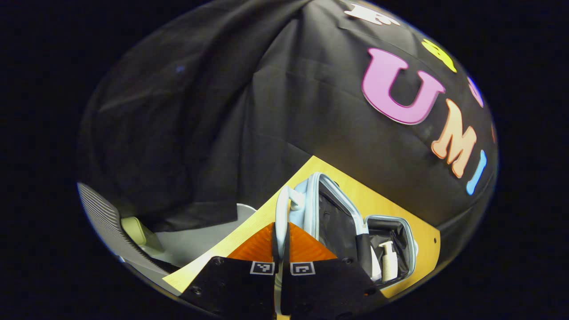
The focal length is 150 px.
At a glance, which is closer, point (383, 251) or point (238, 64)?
point (383, 251)

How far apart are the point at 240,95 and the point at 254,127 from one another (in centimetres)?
18.7

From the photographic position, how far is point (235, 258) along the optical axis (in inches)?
2.78

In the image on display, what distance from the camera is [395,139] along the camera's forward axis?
0.417 m

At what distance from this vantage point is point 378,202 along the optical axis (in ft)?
1.655

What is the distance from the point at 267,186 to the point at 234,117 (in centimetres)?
48.2

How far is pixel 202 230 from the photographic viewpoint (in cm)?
72.3

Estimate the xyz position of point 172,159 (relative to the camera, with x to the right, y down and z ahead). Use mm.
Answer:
(-437, -14, 432)

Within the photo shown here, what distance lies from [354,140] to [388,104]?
0.728 feet

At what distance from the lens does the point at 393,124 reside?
396 millimetres

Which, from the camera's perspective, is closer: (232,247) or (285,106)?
(232,247)

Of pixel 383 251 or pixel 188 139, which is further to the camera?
pixel 188 139

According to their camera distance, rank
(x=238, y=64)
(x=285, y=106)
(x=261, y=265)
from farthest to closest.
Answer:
(x=285, y=106) → (x=238, y=64) → (x=261, y=265)

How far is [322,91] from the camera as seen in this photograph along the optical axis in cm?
48.6

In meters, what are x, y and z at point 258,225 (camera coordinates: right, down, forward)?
(-0.059, 0.163, 0.293)

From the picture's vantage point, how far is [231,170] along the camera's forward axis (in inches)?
27.74

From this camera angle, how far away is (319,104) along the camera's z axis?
0.521m

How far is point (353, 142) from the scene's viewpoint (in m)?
0.523

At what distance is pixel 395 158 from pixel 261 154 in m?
0.633

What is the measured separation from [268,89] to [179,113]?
384 mm

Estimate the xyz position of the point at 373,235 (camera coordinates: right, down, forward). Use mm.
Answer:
(264, 244, 305)

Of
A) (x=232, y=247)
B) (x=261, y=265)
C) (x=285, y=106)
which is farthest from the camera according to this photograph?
(x=285, y=106)

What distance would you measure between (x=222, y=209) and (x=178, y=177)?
1.289 feet
